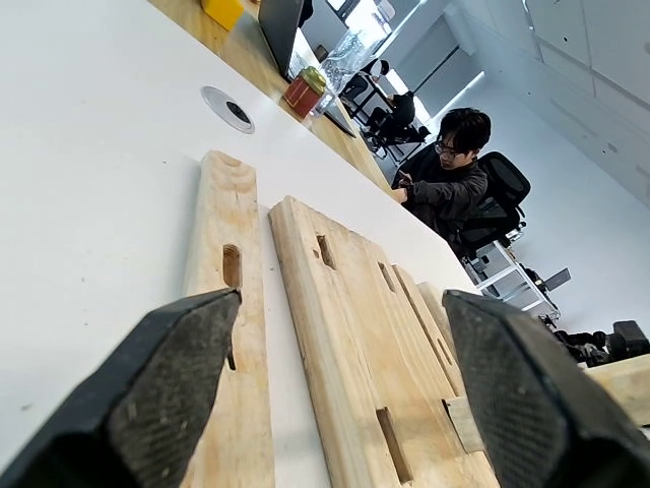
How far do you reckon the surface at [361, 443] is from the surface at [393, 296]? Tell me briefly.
Estimated: 5.8 in.
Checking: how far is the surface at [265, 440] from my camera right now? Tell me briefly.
Estimated at 4.7 in.
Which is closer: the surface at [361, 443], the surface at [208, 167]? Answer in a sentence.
Pretty sure it's the surface at [361, 443].
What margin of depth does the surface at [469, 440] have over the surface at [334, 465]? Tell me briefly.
Estimated 2.1 in.
